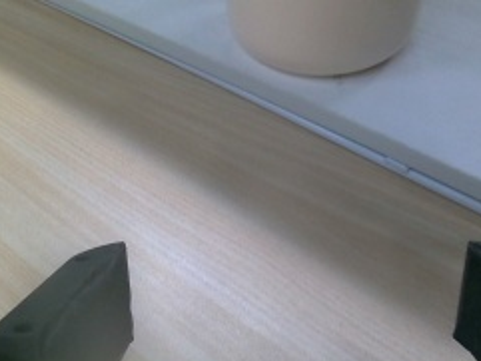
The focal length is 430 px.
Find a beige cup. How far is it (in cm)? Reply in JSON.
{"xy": [314, 36], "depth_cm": 16.5}
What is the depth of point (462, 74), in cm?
18.4
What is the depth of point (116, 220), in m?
0.167
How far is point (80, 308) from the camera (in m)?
0.075
